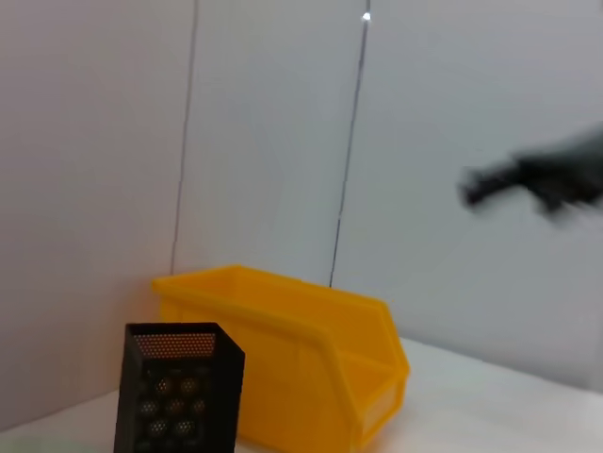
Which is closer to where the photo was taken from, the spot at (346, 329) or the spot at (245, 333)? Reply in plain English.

Pretty sure it's the spot at (245, 333).

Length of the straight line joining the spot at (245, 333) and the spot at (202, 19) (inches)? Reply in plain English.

approx 12.6 inches

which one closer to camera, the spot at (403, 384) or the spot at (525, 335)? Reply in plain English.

It's the spot at (403, 384).

